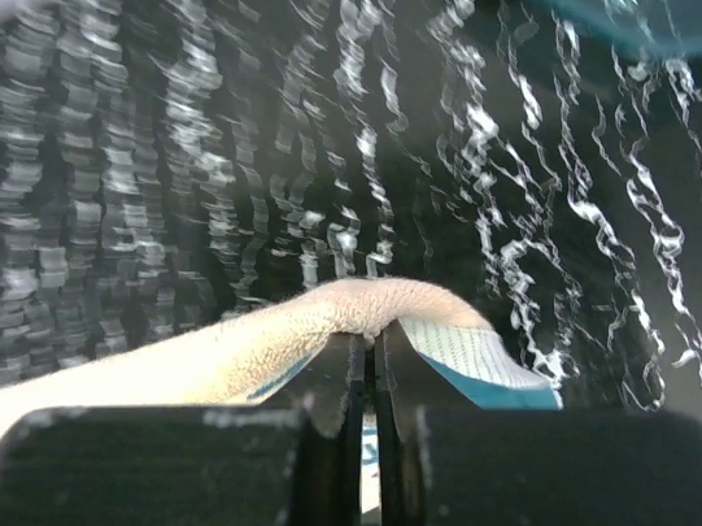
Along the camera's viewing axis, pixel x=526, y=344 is 48.1 centimeters out.
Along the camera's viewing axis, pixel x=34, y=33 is 71.7 centimeters out.
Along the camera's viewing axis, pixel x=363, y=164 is 55.2 centimeters out.
